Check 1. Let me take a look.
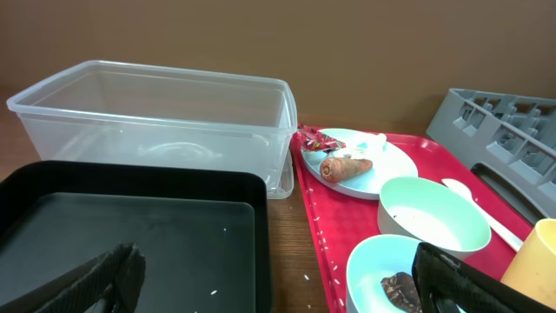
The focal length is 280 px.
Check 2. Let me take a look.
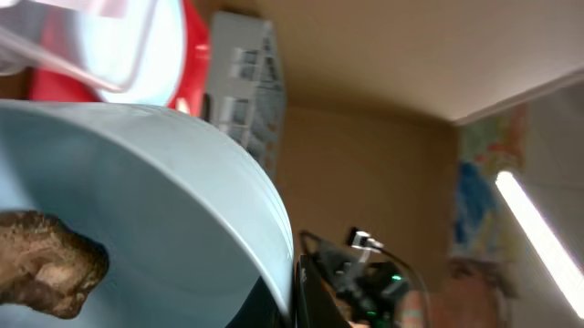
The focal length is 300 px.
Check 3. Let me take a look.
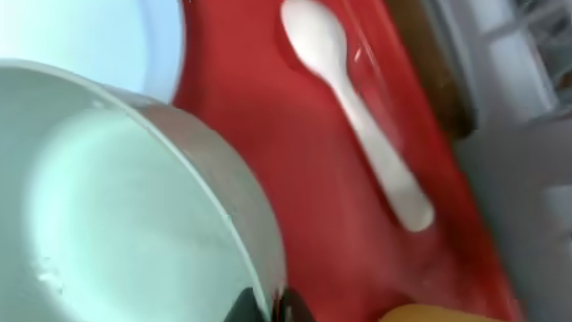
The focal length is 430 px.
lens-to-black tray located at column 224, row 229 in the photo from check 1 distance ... 32 centimeters.
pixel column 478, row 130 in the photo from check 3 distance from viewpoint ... 26 centimeters.
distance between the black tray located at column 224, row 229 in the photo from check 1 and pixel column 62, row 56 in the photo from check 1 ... 49 centimeters.
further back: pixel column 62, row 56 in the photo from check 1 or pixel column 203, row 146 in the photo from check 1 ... Pixel column 62, row 56 in the photo from check 1.
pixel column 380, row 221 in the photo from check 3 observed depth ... 26 centimeters.
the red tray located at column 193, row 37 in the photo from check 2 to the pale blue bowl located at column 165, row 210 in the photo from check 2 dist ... 42 centimeters.
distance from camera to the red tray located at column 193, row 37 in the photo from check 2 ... 47 centimeters.
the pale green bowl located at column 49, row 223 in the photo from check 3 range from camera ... 14 centimeters.
